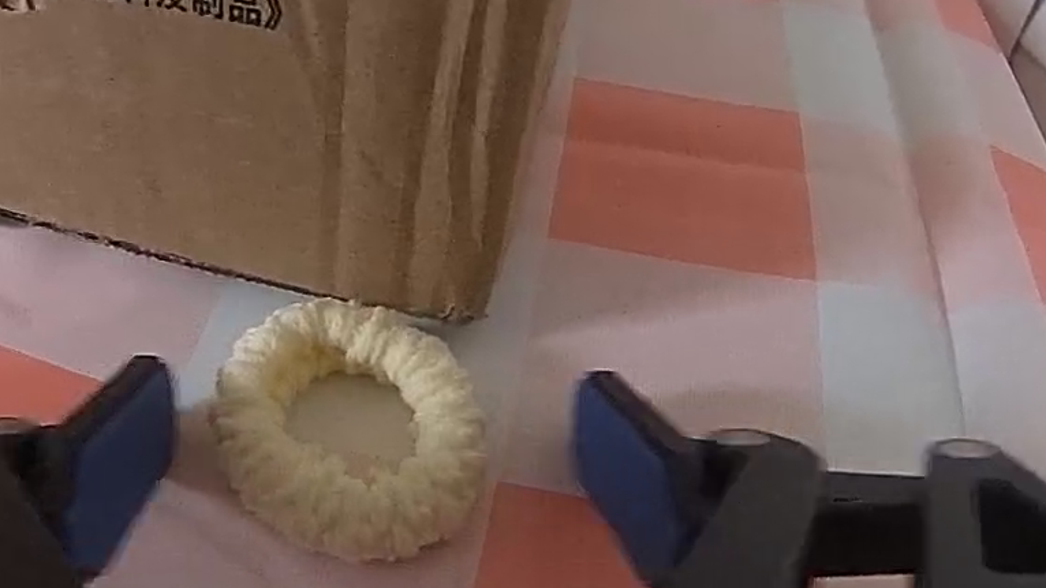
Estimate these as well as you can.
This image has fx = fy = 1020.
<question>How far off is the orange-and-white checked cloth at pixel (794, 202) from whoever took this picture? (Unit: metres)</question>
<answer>That's 0.208m.</answer>
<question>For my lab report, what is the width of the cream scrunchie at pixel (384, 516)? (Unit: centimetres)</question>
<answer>I'd estimate 4.1cm.</answer>
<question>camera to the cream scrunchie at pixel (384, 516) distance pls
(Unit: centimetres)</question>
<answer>The cream scrunchie at pixel (384, 516) sits about 14.1cm away.</answer>
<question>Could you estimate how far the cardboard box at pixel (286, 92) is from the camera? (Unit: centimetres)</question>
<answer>It's roughly 14.9cm from the lens.</answer>
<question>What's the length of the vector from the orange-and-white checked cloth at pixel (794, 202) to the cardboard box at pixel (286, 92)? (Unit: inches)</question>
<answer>~4.7in</answer>
